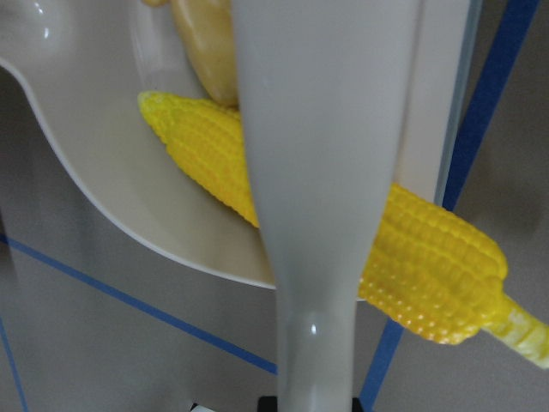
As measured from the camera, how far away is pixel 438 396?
0.767 ft

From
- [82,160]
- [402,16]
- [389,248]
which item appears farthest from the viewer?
[82,160]

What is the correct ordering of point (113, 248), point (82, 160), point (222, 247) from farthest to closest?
point (113, 248)
point (222, 247)
point (82, 160)

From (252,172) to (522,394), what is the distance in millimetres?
191

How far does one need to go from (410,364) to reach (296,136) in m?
0.172

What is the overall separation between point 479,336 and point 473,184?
8.6 centimetres

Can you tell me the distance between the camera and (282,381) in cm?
13.4

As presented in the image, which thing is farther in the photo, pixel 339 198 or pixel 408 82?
pixel 408 82

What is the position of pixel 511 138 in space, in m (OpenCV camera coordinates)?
(0.097, -0.027, 0.163)

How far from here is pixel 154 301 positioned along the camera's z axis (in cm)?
31.3

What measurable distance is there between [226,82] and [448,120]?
9.9cm

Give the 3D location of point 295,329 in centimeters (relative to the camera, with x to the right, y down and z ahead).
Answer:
(0.7, 4.2, 13.4)

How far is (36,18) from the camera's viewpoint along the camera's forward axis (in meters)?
0.172

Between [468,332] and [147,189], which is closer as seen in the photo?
[468,332]

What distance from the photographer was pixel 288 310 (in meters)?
0.137

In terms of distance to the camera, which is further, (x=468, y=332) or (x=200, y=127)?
(x=200, y=127)

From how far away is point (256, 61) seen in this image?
0.423 feet

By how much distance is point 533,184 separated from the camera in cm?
16.7

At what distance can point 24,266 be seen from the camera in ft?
1.232

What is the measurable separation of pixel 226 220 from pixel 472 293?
120 millimetres

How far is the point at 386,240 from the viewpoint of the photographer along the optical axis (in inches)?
6.05

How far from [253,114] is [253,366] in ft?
0.715

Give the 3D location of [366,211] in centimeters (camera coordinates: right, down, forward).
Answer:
(3.2, 0.2, 13.8)
